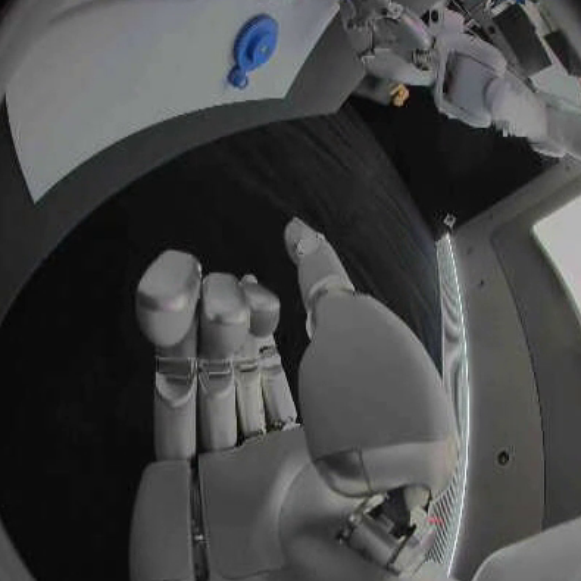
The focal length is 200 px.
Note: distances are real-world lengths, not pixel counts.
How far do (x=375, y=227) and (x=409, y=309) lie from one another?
54.5 centimetres

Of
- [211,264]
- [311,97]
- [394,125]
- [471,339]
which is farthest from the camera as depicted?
[394,125]

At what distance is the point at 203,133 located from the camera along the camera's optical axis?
0.240 metres

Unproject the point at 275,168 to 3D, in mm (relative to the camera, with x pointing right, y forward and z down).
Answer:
(-74, 910, -479)

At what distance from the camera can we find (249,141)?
86.5cm

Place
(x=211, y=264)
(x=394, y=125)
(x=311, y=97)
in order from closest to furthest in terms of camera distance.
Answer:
(x=311, y=97) < (x=211, y=264) < (x=394, y=125)

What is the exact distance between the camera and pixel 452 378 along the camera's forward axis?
130.7 cm

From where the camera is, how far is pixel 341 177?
125.2 cm

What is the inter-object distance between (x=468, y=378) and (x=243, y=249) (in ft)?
6.125

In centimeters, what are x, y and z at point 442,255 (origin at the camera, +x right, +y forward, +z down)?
(203.7, 220.6, -42.8)

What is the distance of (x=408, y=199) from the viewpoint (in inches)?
84.17

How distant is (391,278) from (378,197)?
637 millimetres

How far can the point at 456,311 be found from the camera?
1.614m

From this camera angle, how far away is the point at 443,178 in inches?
76.45

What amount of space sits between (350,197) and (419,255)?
43.92 inches

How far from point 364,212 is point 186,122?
1.285 m

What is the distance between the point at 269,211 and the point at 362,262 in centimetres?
58.9

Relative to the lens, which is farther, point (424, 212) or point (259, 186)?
point (424, 212)

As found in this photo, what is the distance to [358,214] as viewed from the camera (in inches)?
48.37

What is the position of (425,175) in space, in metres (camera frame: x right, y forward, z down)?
(1.730, 2.077, -1.239)

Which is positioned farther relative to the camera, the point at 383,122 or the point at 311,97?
the point at 383,122

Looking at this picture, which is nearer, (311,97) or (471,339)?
(311,97)

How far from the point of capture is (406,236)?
1.683 metres
